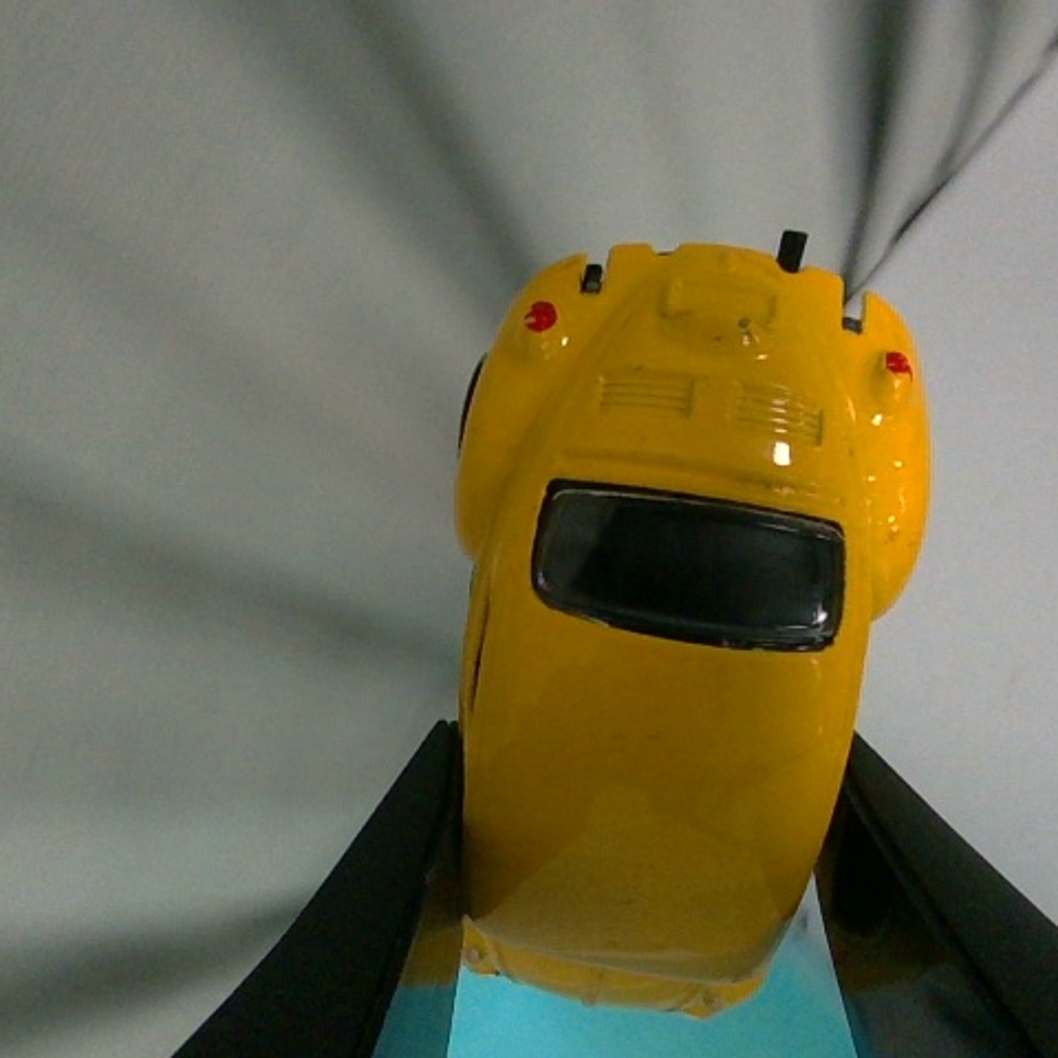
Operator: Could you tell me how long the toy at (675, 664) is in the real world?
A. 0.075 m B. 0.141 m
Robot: A
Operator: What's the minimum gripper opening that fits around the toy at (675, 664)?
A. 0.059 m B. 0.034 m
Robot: B
